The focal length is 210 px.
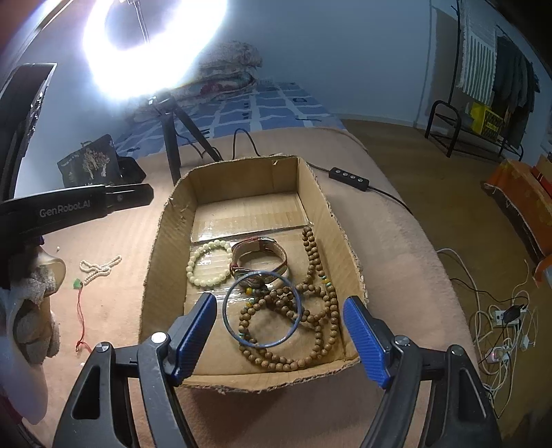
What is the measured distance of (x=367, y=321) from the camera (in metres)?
0.086

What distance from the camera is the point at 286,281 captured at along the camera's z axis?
0.202 m

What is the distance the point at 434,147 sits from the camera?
47.12 inches

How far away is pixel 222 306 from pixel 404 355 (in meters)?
0.180

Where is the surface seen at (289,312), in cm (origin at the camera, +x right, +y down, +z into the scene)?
(1.1, 6.8, 18.8)

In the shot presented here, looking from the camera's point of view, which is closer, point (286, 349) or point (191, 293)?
point (286, 349)

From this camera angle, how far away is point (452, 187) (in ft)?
2.874

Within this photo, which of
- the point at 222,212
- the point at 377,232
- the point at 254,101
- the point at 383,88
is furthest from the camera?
the point at 383,88

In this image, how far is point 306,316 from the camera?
0.187m

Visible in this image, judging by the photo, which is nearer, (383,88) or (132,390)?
(132,390)

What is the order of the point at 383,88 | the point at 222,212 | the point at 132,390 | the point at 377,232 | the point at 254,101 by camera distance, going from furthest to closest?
the point at 383,88 → the point at 254,101 → the point at 222,212 → the point at 377,232 → the point at 132,390

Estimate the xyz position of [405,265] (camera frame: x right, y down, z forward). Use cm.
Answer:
(16.0, 3.2, 23.1)

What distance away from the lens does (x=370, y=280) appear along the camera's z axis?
22.1cm

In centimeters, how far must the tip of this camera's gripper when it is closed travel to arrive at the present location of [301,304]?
7.7

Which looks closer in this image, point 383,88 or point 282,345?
point 282,345

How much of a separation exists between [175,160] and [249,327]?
0.289m

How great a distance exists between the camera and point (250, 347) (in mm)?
169

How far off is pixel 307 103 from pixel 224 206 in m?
0.718

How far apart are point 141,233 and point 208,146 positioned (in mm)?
199

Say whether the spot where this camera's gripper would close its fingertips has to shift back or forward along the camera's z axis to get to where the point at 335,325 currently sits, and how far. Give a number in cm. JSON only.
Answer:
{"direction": "forward", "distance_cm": 4.9}

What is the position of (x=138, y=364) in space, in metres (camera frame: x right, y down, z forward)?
(-0.050, 0.045, 0.054)

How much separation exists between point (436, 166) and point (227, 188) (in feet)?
4.447

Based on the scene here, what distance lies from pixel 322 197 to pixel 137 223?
0.301 m

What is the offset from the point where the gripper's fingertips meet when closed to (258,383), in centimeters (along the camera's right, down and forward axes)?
(-1.4, 6.1, -1.0)

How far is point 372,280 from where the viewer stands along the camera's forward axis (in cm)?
22.1

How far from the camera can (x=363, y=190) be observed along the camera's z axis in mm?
322

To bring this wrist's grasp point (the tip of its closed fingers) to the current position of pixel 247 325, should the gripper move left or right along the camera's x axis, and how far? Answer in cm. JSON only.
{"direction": "left", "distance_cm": 2.9}
